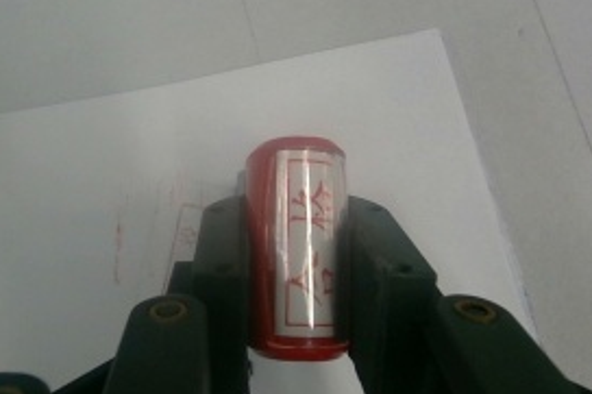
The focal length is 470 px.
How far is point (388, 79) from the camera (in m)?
0.14
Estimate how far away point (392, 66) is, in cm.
14.3
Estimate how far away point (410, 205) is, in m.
0.13
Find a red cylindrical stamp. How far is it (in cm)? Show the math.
Position in the image: (297, 173)
Endpoints: (295, 138), (298, 360)
Span in pixels = √((298 − 295)² + (360 − 138)²) = 222 px
Actual span ≈ 4.4 cm
Depth = focal length × actual span ÷ span in pixels = 470 × 4.4 ÷ 222 = 9.3 cm
